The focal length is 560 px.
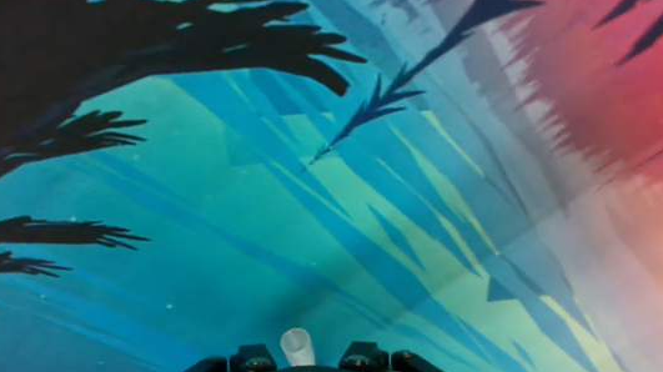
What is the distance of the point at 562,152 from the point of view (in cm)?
24.8

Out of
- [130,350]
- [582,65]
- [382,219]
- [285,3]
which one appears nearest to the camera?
[285,3]

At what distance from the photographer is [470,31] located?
20.9cm

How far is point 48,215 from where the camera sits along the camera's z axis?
22.6 cm

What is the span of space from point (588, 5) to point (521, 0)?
0.086 ft

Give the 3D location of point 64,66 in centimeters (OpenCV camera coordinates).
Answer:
(-9.1, -4.1, 19.2)

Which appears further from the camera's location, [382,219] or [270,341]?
[270,341]

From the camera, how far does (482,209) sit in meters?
0.26

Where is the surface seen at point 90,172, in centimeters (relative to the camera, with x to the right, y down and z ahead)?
(-9.4, -0.5, 21.7)

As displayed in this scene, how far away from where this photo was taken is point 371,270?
0.897 ft

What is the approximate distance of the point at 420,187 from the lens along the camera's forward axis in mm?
248

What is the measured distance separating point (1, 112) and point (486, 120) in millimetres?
183

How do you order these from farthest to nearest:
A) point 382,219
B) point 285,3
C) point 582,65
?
point 382,219 > point 582,65 > point 285,3

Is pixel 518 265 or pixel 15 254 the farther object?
pixel 518 265

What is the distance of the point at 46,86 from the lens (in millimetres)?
195

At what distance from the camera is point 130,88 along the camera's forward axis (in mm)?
200

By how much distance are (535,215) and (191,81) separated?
16.7 centimetres

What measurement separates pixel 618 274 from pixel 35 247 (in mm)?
285

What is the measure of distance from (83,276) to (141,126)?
83mm

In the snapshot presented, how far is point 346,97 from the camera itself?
21.6 cm

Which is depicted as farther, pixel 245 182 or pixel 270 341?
pixel 270 341

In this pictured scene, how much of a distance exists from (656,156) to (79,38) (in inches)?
9.49

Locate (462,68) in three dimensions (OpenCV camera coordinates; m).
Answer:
(0.049, -0.044, 0.217)
